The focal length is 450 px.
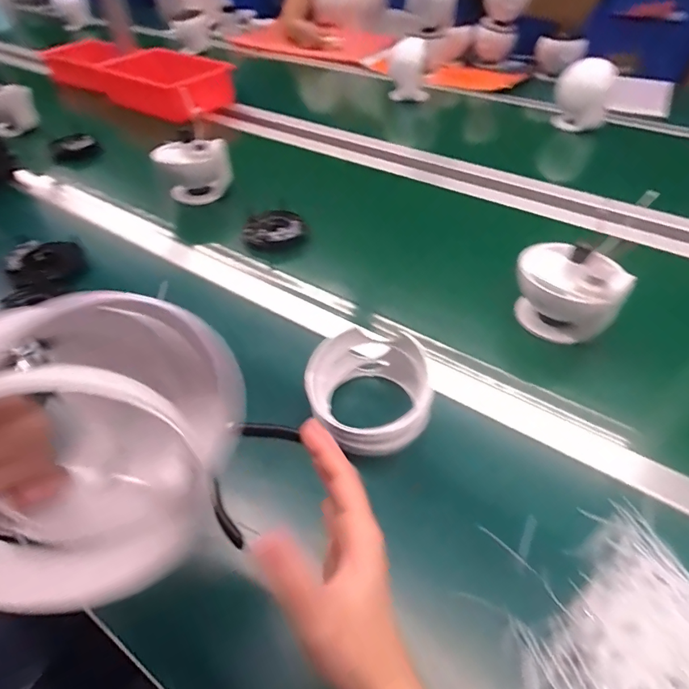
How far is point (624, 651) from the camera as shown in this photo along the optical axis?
1.061 feet

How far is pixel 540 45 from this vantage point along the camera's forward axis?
1189 millimetres

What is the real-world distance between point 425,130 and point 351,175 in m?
0.52

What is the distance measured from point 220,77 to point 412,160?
56.1 cm

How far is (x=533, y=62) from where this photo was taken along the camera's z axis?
1.24m

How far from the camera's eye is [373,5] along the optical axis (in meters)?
1.60

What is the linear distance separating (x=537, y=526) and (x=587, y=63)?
989 mm

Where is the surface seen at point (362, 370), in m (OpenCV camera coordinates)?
(0.020, 0.029, 0.501)

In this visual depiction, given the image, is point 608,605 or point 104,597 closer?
point 104,597

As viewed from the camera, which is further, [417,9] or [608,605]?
[417,9]

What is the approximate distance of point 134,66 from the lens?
119.2 centimetres

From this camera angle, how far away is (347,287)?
0.97 meters

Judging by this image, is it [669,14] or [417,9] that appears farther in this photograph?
[669,14]

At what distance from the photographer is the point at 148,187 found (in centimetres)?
92.3

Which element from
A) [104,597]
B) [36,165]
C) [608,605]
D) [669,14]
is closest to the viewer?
[104,597]

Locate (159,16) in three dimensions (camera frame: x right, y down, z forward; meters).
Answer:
(-0.616, -1.090, 1.491)

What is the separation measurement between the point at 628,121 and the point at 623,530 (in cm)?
94.7

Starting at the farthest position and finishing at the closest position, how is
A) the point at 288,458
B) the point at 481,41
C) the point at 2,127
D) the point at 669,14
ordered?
the point at 669,14 → the point at 481,41 → the point at 2,127 → the point at 288,458

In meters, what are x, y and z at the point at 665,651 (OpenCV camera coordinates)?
(0.231, 0.221, 0.322)

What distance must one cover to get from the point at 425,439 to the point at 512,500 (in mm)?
94

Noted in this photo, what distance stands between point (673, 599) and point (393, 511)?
223 mm

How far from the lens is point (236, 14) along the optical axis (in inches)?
60.42

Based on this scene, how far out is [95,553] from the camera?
0.22 m
